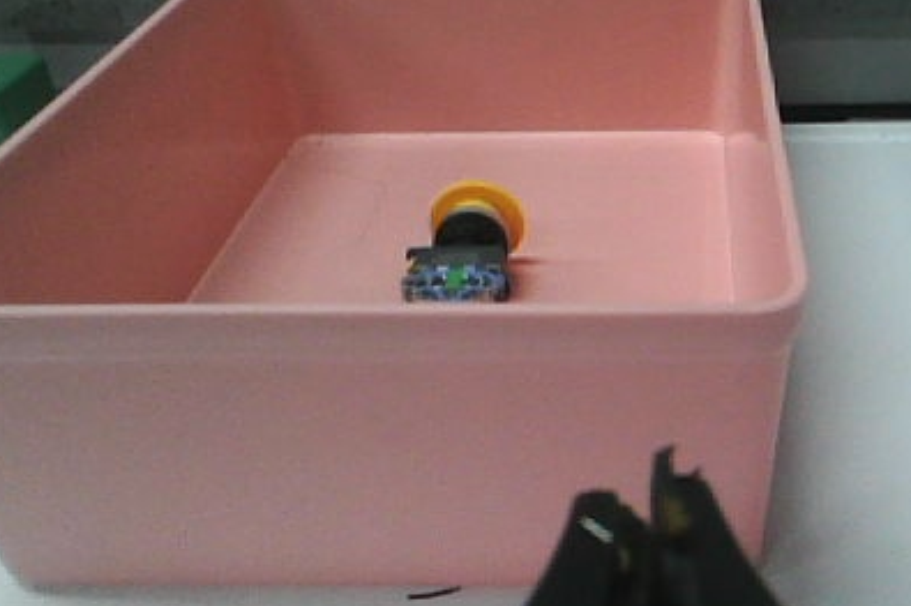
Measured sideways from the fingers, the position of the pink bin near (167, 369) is 11.6 centimetres to the left.
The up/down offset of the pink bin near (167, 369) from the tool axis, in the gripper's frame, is 5.2 centimetres down.
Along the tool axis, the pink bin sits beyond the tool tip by 15.4 centimetres.
